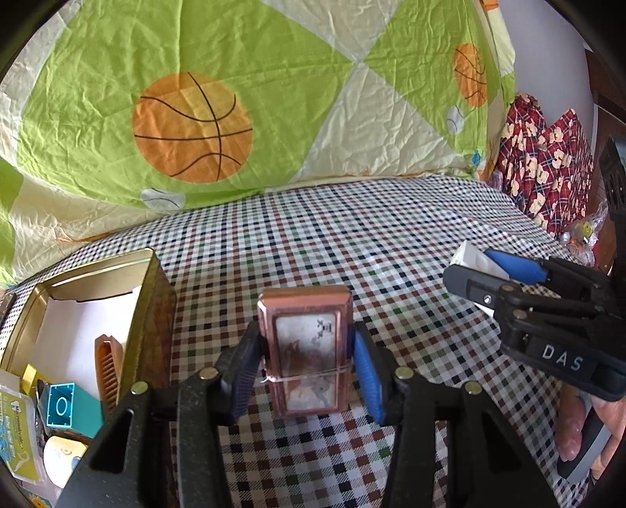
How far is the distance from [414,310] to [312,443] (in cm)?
13.0

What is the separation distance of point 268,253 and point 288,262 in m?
0.028

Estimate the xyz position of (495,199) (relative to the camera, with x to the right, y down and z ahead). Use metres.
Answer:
(0.387, -0.138, 0.361)

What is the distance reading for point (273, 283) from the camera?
0.701 ft

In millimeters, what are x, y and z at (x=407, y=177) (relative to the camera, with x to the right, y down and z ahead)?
(192, -171, 403)

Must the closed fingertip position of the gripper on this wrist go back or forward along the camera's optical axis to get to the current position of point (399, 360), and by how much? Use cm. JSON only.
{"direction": "forward", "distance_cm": 1.8}

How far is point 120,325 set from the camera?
165 mm

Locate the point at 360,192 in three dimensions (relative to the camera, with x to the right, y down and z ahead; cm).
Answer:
(8.5, -11.8, 35.8)

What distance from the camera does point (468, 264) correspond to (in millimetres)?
128

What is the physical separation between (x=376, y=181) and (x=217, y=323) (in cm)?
34.4

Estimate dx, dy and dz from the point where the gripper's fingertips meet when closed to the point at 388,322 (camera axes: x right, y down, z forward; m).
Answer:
(0.065, 0.009, 0.045)

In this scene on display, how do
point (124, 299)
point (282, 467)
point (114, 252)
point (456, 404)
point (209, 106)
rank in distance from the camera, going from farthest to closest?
point (114, 252), point (209, 106), point (124, 299), point (282, 467), point (456, 404)

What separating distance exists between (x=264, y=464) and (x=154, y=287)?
0.144 metres

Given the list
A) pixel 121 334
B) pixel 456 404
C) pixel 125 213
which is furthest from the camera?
pixel 125 213

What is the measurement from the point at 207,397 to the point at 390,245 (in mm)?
234

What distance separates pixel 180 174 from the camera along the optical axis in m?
0.264

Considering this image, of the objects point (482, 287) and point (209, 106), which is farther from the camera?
point (209, 106)

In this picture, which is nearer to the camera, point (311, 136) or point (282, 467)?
point (282, 467)

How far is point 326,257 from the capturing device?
0.239 m

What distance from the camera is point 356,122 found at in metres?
0.310

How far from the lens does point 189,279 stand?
218mm

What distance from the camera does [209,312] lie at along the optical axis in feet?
0.612

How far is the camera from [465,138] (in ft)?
1.256

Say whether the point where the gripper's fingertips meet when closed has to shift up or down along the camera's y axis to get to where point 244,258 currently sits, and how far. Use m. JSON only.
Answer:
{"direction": "up", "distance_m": 0.044}

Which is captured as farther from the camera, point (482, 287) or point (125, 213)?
point (125, 213)

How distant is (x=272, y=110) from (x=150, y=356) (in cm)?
30.0

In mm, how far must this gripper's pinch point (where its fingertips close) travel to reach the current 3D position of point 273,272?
104
